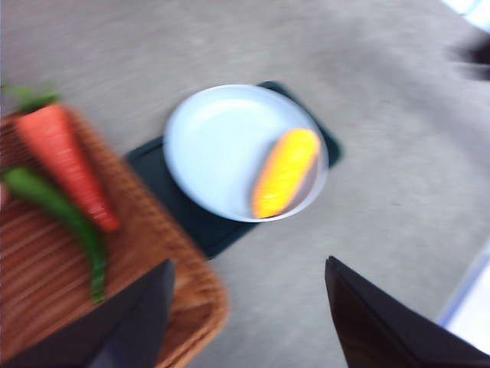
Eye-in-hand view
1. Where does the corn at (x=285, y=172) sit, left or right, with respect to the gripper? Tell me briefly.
To grasp the corn at (x=285, y=172), the jaws have to slide right.
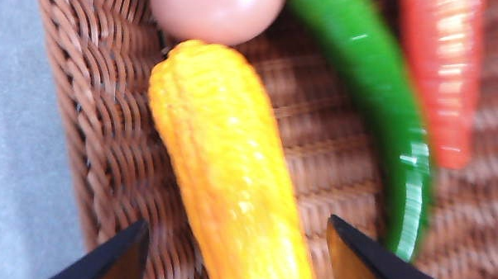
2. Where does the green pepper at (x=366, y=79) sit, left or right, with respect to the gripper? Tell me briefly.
To grasp the green pepper at (x=366, y=79), the jaws have to slide right.
